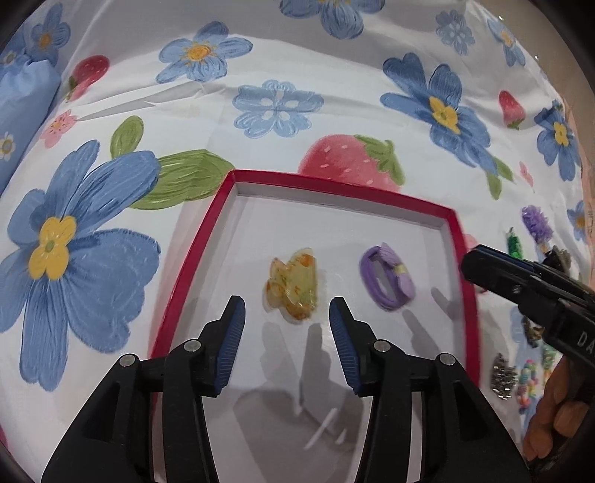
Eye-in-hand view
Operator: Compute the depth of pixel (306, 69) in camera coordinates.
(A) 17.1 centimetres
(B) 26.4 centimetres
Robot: (B) 26.4 centimetres
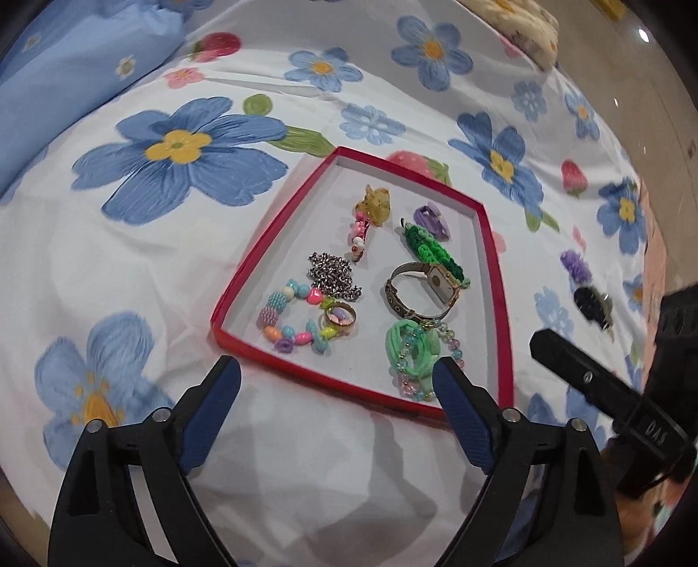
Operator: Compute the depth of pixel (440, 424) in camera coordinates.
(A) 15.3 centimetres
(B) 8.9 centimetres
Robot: (A) 15.3 centimetres
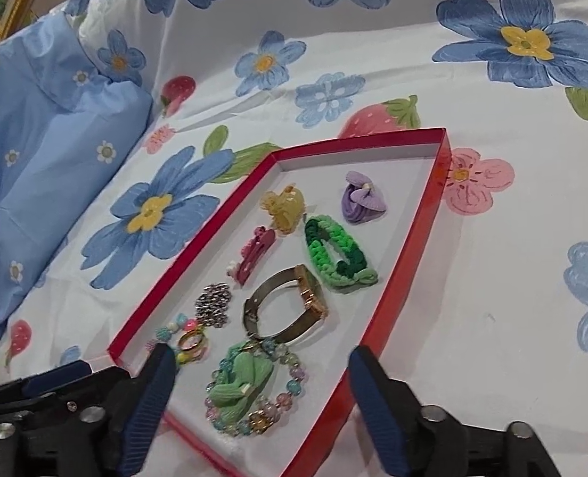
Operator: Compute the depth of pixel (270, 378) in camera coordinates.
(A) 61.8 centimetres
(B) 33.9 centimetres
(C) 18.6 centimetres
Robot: (C) 18.6 centimetres
